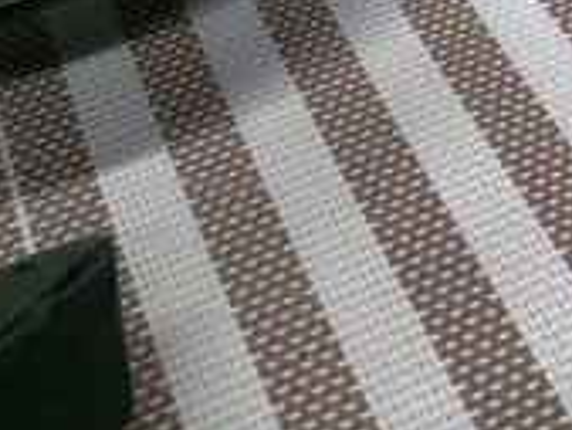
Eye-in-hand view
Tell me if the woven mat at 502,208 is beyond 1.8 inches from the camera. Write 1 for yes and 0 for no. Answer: 1
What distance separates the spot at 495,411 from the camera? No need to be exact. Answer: 4 inches
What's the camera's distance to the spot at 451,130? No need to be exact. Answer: 4 inches
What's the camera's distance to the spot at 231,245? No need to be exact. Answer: 4 inches
